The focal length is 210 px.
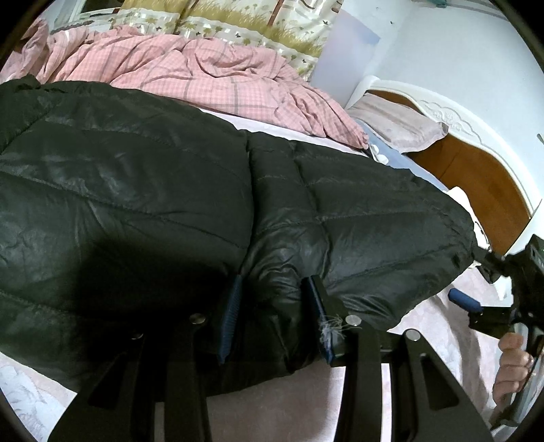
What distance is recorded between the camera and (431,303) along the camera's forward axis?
0.615 ft

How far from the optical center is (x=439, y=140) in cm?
70.8

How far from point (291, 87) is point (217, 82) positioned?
260mm

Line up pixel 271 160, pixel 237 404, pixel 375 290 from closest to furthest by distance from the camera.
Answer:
1. pixel 237 404
2. pixel 375 290
3. pixel 271 160

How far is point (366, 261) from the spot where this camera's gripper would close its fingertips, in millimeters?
67

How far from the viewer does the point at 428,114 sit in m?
0.75

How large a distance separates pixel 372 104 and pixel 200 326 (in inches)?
51.87

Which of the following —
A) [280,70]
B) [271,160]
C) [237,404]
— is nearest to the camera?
[237,404]

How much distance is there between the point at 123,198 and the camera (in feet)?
0.26

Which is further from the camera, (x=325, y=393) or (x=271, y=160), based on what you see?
(x=271, y=160)

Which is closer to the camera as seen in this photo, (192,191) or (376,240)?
(192,191)

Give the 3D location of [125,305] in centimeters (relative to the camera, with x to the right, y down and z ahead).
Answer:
(-6.4, 3.5, 7.1)

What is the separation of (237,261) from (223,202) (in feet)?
0.12

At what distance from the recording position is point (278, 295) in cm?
10.0

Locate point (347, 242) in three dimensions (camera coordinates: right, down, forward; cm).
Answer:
(5.1, 1.0, 13.2)

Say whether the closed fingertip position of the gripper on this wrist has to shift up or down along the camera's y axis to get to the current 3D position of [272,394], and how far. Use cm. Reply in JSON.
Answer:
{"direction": "down", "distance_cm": 5.6}

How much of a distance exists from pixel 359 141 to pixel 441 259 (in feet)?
1.83

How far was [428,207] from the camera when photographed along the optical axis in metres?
0.20

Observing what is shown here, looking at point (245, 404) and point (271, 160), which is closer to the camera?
point (245, 404)

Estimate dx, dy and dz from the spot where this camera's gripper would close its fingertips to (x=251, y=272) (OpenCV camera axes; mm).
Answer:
(-10, -10, -20)

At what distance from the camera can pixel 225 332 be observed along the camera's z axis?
69 mm

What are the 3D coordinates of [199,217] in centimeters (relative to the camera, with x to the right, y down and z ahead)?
(-3.6, -0.5, 10.1)

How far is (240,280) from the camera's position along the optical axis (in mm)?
105

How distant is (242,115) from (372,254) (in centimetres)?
40.4

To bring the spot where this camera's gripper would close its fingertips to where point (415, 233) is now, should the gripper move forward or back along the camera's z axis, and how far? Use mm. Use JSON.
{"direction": "forward", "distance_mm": 28}

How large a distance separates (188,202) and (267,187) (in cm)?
6.0

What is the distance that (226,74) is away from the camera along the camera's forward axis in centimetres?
46.5
